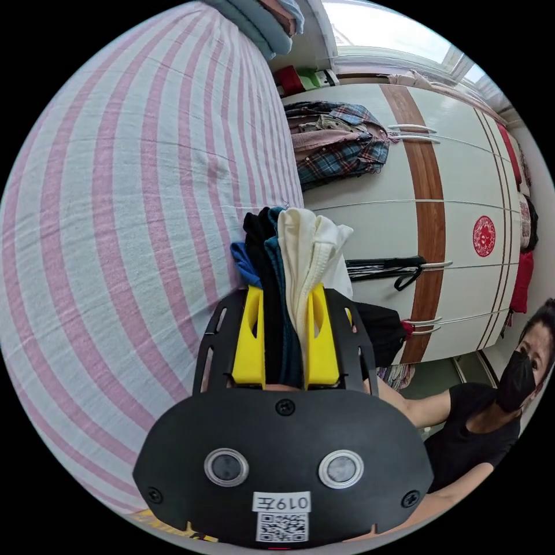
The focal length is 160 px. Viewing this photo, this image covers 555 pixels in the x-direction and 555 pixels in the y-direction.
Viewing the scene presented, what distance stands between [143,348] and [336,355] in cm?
11.0

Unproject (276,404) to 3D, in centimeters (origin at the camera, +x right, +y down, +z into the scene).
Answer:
(-0.1, 4.2, 4.7)

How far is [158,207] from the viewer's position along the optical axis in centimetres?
8.4

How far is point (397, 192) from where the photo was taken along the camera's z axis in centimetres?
57.7

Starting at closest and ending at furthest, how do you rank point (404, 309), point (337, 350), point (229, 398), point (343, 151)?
point (229, 398)
point (337, 350)
point (343, 151)
point (404, 309)

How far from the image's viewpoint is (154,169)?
0.246ft

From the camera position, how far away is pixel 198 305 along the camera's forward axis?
0.384ft

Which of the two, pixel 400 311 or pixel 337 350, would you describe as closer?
pixel 337 350

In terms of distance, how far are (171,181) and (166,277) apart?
7.0 cm

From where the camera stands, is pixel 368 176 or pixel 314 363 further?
pixel 368 176

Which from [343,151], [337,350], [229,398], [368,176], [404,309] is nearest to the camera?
[229,398]

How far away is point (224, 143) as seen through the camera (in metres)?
0.13

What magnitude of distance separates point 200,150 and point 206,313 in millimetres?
145

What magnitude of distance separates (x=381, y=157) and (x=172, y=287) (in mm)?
829

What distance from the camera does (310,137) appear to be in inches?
19.34

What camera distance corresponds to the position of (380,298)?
799 millimetres

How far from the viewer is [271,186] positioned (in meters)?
0.23

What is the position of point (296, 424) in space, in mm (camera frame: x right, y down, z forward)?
(6, 46, 40)

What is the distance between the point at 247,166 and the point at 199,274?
0.15m

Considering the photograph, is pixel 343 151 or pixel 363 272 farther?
pixel 363 272

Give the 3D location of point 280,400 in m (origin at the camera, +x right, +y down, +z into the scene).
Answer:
(0.000, 0.042, 0.048)

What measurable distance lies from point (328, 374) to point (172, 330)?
10.0 centimetres

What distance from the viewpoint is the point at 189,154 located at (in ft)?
0.32
